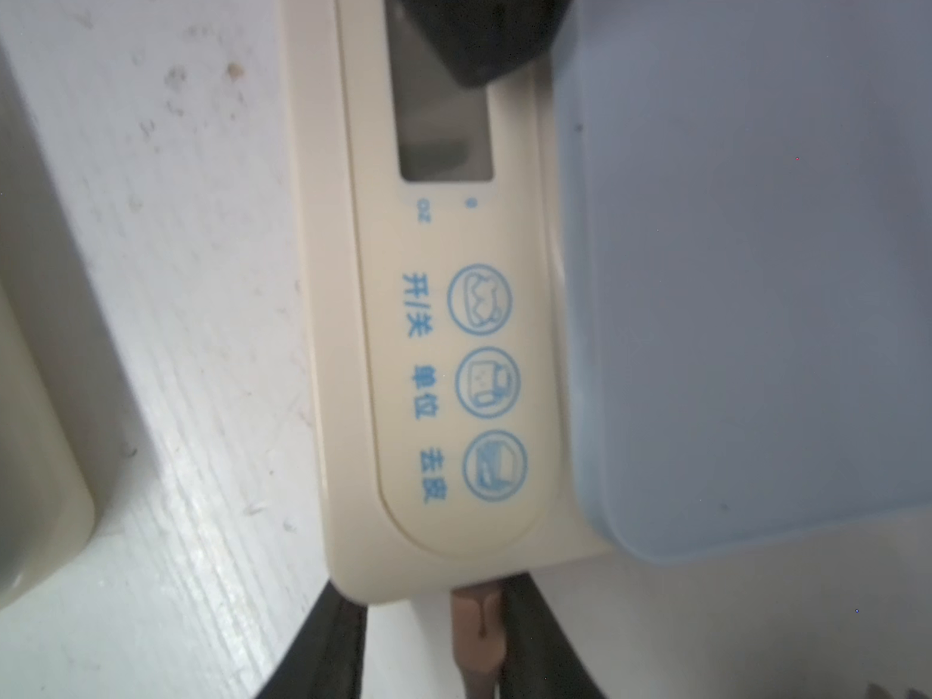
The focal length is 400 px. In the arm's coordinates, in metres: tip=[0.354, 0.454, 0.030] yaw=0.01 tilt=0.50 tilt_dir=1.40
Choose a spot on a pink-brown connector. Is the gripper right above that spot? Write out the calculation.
Pink-brown connector: at (478, 628)
Where the gripper would land: (427, 568)
Error right in the image ≈ 0.008 m
Error up in the image ≈ -0.001 m
Image right, in the arm's axes = (cos(yaw), sin(yaw)) = (cos(0.01), sin(0.01)) = (1.000, 0.010)
Image up, in the arm's axes = (-sin(yaw), cos(yaw)) = (-0.010, 1.000)
Move = error right × image right + error up × image up = 0.008 × (1.000, 0.010) + (-0.001) × (-0.010, 1.000) = (0.008, -0.001) m
Goal = tip + move = (0.354, 0.454) + (0.008, -0.001) = (0.362, 0.453) m
Length of the move = √(0.008² + (-0.001)²) = 0.008 m
Lined up (within 0.02 m)? 0.008 < 0.02, so yes
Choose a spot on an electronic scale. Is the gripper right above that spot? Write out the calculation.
Electronic scale: at (468, 386)
Where the gripper would land: (427, 568)
Error right in the image ≈ 0.004 m
Error up in the image ≈ 0.043 m
Image right, in the arm's axes = (cos(yaw), sin(yaw)) = (cos(0.01), sin(0.01)) = (1.000, 0.010)
Image up, in the arm's axes = (-sin(yaw), cos(yaw)) = (-0.010, 1.000)
Move = error right × image right + error up × image up = 0.004 × (1.000, 0.010) + 0.043 × (-0.010, 1.000) = (0.004, 0.043) m
Goal = tip + move = (0.354, 0.454) + (0.004, 0.043) = (0.358, 0.497) m
Length of the move = √(0.004² + 0.043²) = 0.043 m
Lined up (within 0.02 m)? 0.043 ≥ 0.02, so no
